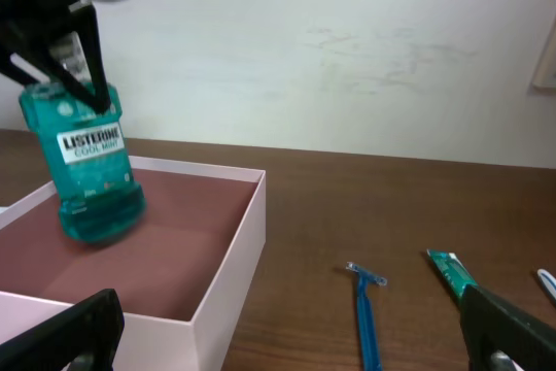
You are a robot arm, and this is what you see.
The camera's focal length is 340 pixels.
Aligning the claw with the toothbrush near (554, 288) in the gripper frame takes 26.7 cm right and 15.7 cm down.
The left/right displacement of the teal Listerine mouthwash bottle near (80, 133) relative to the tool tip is 16.5 cm left.
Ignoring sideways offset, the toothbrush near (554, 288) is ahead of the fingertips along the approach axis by 18.4 cm.
